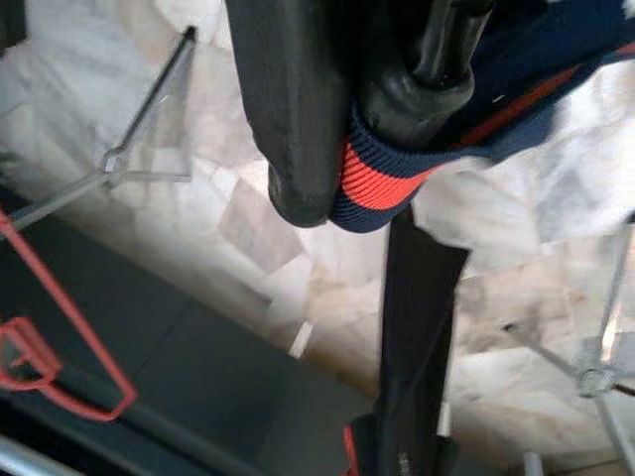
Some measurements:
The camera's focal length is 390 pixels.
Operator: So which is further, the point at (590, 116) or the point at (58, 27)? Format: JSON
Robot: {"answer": "point at (58, 27)"}
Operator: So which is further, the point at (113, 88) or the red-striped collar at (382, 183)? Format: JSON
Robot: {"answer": "point at (113, 88)"}
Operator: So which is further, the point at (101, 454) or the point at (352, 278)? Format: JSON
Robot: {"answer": "point at (352, 278)"}
